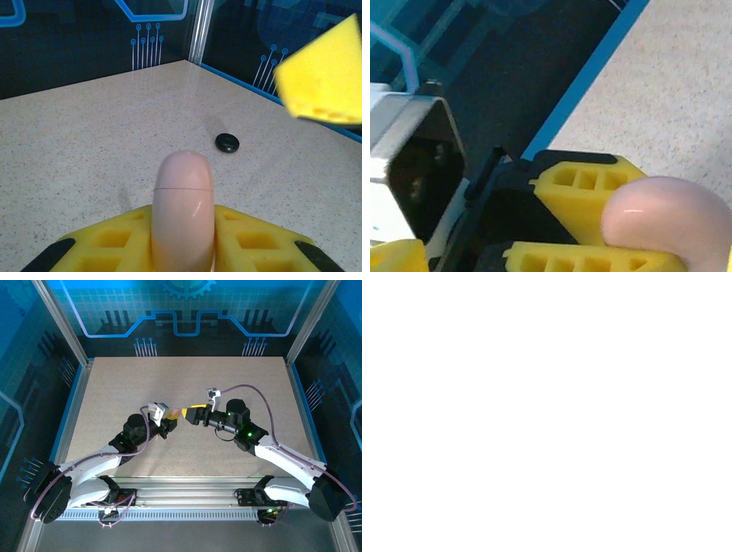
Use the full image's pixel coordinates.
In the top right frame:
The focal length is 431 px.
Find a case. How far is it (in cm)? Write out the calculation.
Position in the image: (673, 223)
Edges: (660, 250), (689, 181)
Apparent size = sqrt((689 - 660)**2 + (250 - 181)**2) = 75 px
Actual size ~ 2.6 cm
Distance from the camera = focal length * actual size / apparent size = 431 * 2.6 / 75 = 14.9 cm
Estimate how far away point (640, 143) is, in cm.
53.1
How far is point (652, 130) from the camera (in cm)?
52.9
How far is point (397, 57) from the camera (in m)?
0.655
